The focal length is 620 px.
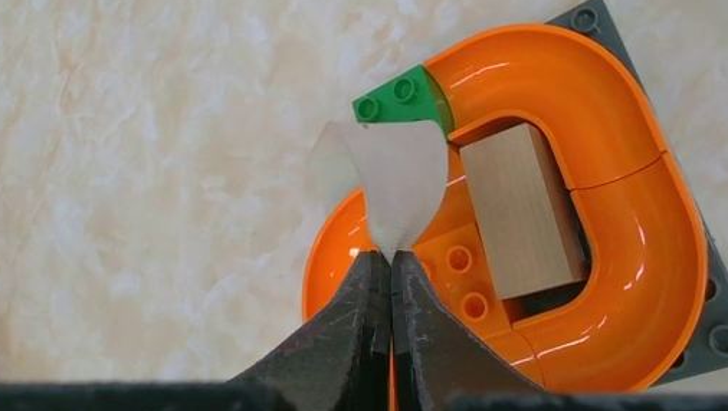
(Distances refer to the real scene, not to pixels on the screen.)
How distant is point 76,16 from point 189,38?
0.10 metres

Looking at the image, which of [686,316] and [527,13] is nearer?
[686,316]

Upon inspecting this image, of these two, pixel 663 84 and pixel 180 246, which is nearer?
pixel 663 84

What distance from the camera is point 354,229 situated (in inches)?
9.18

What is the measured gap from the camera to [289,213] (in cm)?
28.4

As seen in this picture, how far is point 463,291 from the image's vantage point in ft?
0.67

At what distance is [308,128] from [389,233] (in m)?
0.15

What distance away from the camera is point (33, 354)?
0.38m

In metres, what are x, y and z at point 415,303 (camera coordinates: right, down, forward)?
(0.009, 0.017, 0.107)

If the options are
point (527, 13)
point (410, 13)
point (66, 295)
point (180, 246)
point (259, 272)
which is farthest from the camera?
point (66, 295)

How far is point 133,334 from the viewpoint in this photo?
334mm

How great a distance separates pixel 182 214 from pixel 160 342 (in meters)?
0.07

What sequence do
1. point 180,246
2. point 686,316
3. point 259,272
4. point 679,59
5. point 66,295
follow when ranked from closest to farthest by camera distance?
point 686,316
point 679,59
point 259,272
point 180,246
point 66,295

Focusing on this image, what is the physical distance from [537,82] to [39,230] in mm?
318

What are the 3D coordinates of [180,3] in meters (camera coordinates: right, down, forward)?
(-0.098, -0.109, 0.337)

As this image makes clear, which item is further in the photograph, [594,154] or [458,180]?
[458,180]

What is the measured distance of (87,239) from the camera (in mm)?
362

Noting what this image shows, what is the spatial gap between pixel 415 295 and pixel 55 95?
1.161 ft

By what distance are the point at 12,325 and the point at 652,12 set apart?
1.281ft

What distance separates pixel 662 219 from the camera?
17.7 centimetres

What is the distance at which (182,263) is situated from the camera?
318 mm

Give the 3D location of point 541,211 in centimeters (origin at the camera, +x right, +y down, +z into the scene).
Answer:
(5.3, 0.2, 18.4)

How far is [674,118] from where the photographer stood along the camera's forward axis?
0.20 metres
